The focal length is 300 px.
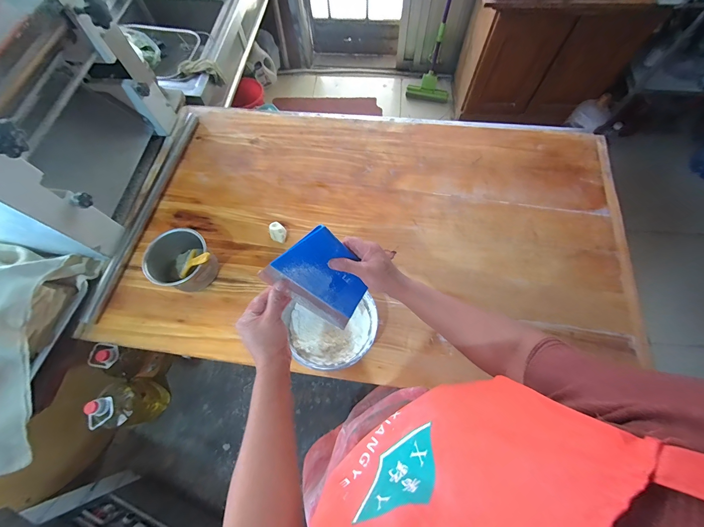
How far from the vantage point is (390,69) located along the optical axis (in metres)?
2.344

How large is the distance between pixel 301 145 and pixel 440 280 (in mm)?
567

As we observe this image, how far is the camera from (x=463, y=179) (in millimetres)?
838

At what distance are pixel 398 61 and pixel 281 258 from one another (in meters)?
2.454

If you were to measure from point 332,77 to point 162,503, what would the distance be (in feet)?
8.838

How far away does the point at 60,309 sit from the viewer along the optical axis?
69.3cm

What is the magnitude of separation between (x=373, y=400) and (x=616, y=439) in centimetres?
52.3

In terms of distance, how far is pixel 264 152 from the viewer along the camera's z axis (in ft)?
2.896

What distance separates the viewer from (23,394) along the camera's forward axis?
2.042ft

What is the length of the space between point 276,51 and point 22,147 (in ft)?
6.713

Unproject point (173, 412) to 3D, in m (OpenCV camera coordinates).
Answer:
(-0.840, 0.704, 1.398)

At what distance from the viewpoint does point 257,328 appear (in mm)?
420

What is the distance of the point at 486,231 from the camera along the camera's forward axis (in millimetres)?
763

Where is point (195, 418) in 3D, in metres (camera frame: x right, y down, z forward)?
(-0.749, 0.742, 1.421)

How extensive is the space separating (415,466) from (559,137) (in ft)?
3.251

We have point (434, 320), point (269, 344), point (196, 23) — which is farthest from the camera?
point (196, 23)

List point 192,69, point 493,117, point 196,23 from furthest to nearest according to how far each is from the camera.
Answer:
point 493,117 > point 196,23 > point 192,69

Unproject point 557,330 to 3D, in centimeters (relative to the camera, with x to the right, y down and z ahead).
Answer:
(45.9, 15.0, 66.4)

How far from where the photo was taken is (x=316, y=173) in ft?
2.852

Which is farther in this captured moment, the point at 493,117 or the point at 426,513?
the point at 493,117

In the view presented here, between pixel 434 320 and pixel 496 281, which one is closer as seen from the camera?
pixel 434 320

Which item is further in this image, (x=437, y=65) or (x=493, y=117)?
(x=437, y=65)

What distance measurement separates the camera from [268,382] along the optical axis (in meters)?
0.402
